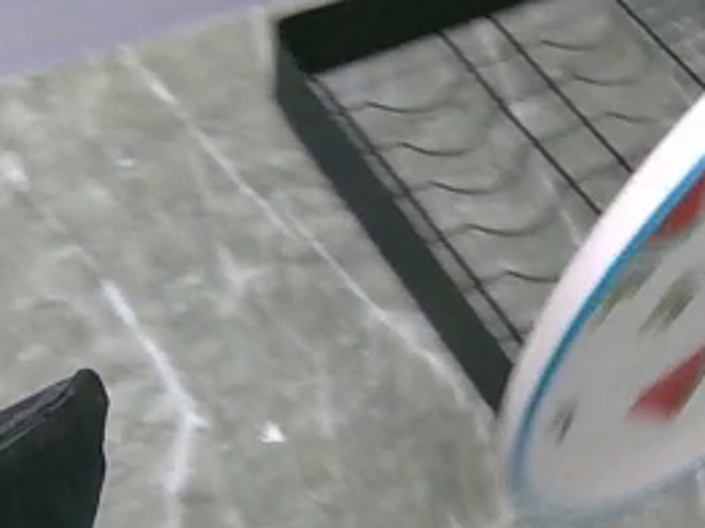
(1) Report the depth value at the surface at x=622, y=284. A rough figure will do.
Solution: 0.22 m
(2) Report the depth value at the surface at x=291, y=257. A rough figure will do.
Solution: 0.59 m
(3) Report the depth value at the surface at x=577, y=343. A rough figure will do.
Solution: 0.22 m
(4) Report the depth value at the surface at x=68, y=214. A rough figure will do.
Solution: 0.60 m
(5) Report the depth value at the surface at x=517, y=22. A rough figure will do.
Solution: 0.68 m
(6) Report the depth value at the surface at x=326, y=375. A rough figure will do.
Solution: 0.54 m
